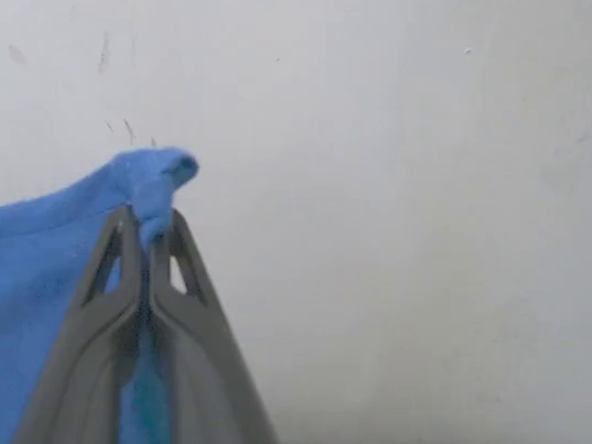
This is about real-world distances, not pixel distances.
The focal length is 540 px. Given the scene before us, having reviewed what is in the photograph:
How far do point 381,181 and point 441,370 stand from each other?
0.185 metres

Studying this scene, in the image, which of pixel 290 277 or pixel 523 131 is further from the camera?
pixel 290 277

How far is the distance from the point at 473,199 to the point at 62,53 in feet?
0.958

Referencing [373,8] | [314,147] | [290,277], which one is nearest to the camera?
[373,8]

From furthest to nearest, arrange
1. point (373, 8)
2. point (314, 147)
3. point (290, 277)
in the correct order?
point (290, 277) > point (314, 147) > point (373, 8)

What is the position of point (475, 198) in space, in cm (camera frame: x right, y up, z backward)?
(11.4, 1.7, -40.3)

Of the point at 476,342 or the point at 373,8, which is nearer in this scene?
the point at 373,8

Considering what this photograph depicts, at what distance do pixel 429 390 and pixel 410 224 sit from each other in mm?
169

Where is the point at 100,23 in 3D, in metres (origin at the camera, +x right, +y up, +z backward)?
(-0.122, 0.127, -0.322)

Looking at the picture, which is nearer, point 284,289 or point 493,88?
point 493,88

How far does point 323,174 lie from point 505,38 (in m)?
0.134

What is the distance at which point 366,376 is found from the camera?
502mm

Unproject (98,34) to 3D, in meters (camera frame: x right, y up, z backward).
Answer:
(-0.125, 0.121, -0.326)

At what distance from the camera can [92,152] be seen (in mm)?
376

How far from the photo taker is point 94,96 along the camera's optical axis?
0.350m

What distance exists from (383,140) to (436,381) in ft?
0.745

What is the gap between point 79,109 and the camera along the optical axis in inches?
14.01

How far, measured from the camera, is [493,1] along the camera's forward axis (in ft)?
1.081

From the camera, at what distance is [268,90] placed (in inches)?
13.92

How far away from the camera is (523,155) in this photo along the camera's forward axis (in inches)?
15.14

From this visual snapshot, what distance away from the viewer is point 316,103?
0.359 metres

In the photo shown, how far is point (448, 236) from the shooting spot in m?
0.420

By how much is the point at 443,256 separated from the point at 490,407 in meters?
0.163
